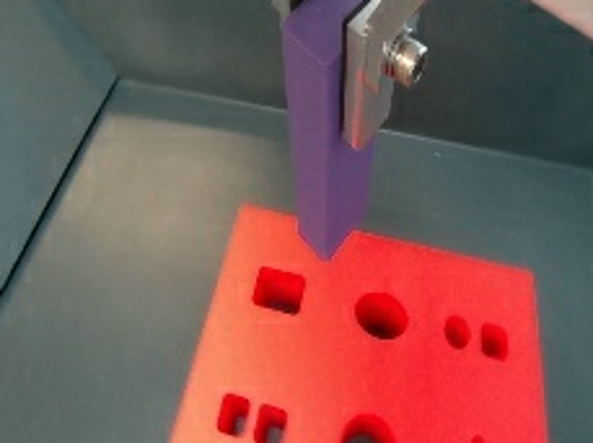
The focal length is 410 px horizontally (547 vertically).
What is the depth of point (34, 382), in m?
0.315
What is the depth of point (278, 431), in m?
0.280
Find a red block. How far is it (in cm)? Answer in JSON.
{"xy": [387, 374], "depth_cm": 26.7}
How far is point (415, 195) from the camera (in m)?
0.391
